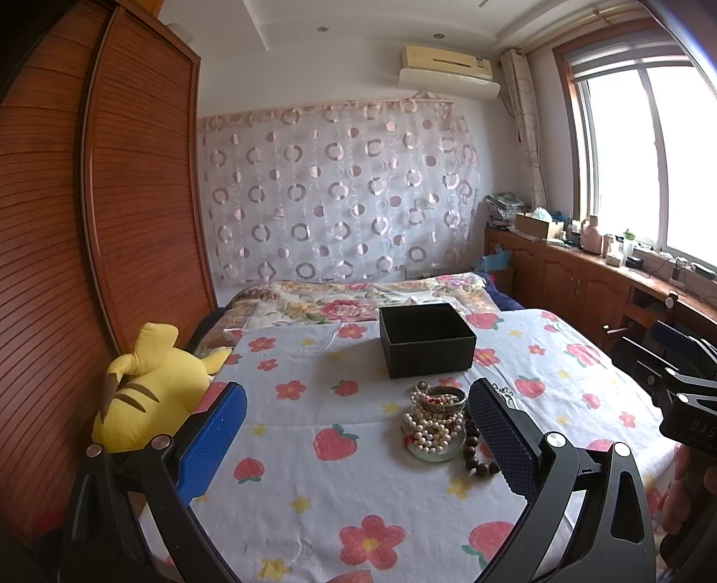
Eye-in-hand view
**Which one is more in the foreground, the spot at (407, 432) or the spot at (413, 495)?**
The spot at (413, 495)

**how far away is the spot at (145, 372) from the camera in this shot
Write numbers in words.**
Fifty centimetres

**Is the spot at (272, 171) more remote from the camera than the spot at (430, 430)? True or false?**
True

